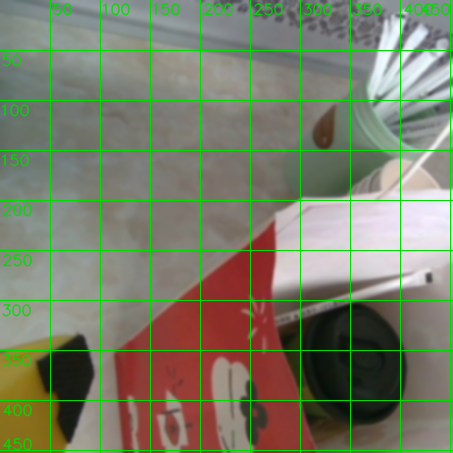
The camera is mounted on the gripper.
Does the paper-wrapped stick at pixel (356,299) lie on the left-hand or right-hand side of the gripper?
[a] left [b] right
[b]
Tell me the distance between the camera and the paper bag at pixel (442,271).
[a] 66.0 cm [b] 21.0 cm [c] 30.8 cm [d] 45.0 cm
[c]
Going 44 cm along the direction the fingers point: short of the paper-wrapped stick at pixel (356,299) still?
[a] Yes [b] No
[b]
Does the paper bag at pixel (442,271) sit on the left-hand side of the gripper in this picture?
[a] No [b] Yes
[a]
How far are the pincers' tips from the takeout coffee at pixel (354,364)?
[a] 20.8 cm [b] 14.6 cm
[a]
